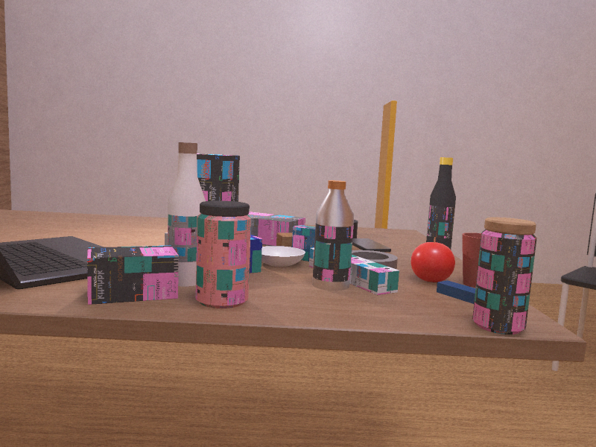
Quick one: depth of the block at <457, 290>, in cm? Round it.
79 centimetres
whether pixel <524, 296> is farther from the viewer than the laptop at <44, 261>
(yes/no)
no
what is distance of the bowl at <281, 252> to the camera
Use cm. Round it.
102 centimetres
Of the two, the jar at <504, 275> and pixel <442, 234>, which one is farther back?
pixel <442, 234>
Is it more than 100 centimetres from the camera to pixel <593, 395>? (yes/no)
yes
